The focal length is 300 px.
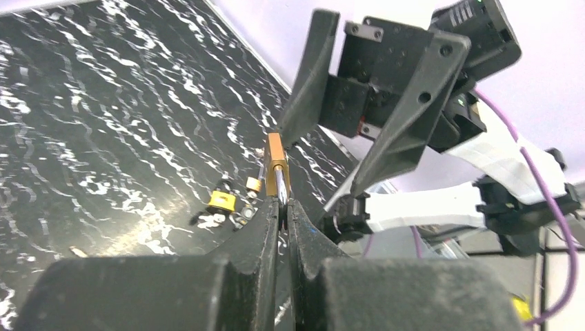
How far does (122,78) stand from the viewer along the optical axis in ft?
2.021

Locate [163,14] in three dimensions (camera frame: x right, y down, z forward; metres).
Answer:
(-0.311, -0.390, 0.746)

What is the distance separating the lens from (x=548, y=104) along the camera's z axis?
0.567 meters

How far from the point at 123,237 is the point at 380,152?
0.466 meters

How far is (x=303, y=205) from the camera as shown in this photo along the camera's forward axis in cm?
70.4

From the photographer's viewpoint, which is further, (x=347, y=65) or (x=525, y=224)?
(x=525, y=224)

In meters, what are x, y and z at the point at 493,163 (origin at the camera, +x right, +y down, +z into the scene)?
(0.261, -0.007, 0.373)

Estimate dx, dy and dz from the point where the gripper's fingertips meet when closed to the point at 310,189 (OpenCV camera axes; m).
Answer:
(0.060, 0.035, 0.584)

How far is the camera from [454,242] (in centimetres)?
90.0

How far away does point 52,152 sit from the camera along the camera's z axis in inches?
19.56

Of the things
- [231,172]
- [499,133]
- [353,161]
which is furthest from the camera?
[353,161]

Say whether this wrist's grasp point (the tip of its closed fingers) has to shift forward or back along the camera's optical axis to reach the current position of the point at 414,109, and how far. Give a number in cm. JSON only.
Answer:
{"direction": "forward", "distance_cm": 5.0}

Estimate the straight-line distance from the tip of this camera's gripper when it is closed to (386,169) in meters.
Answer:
0.107

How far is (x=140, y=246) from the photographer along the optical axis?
0.500 metres

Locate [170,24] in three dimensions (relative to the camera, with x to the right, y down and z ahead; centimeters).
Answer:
(-29.2, -36.2, 74.2)

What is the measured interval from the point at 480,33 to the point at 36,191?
0.614 metres

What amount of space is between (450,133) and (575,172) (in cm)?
51.7

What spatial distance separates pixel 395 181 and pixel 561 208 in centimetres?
48.8

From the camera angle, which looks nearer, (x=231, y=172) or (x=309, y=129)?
(x=309, y=129)

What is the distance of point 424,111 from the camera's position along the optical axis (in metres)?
0.212

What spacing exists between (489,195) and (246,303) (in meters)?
0.531

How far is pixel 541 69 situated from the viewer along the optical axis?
1.787 ft

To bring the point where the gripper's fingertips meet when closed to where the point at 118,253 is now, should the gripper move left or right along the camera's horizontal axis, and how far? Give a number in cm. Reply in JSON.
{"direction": "left", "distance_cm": 27.2}

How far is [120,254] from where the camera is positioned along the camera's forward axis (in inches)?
18.97

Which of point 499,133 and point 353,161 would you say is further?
point 353,161

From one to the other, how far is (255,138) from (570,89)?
62.4 centimetres

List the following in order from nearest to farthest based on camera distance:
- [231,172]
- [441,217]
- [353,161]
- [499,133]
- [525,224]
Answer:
1. [499,133]
2. [525,224]
3. [441,217]
4. [231,172]
5. [353,161]
